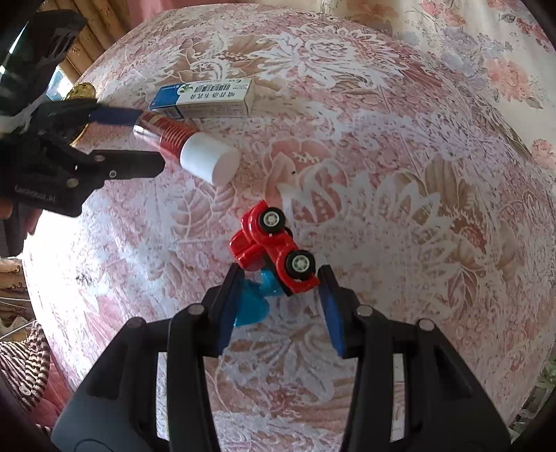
What's the camera's distance to the bottle at (174, 136)? -> 15cm.
Give me the depth of the red toy car at (275, 243). -> 10cm.
distance the round table at (417, 209) and the red toy car at (275, 243) -> 13cm.
camera to point (430, 121) longer than camera to point (185, 302)? Reply YES or NO. -> YES.
Depth of point (193, 79) from the viewer? -> 21cm.
What's the camera depth reading for the round table at (417, 209)? -> 15cm.
For the log: distance between point (193, 79) and the bottle at (174, 136)? -> 13cm.
